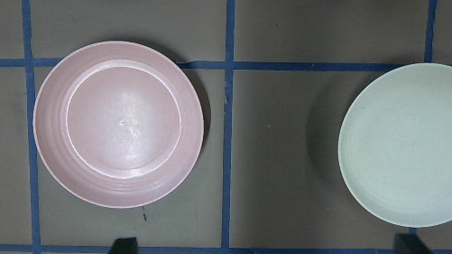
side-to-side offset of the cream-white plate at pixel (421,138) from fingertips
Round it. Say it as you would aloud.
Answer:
Twenty-two centimetres to the right.
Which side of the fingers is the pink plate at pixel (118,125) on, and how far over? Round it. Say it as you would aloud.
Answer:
Fifteen centimetres to the left.
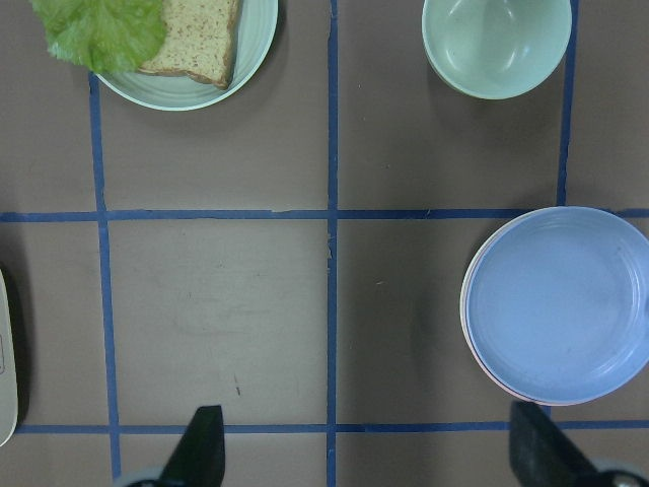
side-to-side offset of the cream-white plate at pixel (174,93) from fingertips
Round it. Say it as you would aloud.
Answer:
Seventeen centimetres to the left.
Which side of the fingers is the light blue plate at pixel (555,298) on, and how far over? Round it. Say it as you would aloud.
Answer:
Twenty-three centimetres to the right.
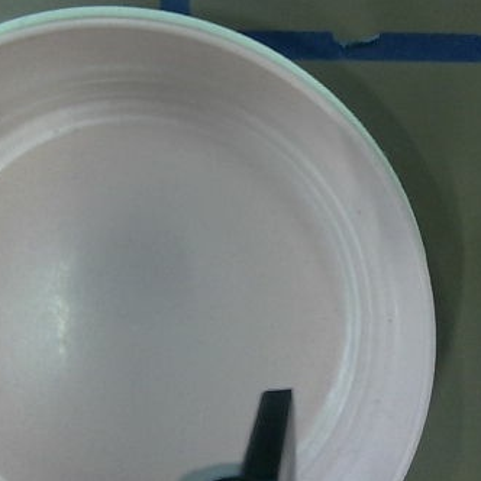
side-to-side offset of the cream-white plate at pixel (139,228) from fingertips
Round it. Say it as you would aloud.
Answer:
Eight centimetres to the left.
